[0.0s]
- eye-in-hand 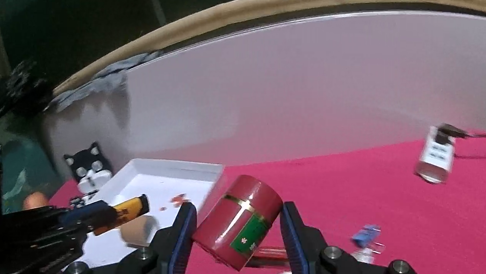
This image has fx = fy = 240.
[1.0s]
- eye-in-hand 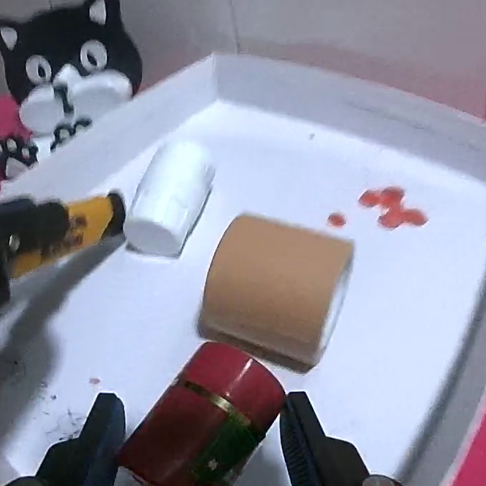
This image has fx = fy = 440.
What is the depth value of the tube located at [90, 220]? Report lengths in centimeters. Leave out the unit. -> 20.2
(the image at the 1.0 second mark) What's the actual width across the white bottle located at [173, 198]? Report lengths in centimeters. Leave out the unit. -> 3.6
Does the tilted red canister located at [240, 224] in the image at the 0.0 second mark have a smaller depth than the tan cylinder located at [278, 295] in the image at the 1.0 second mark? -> yes
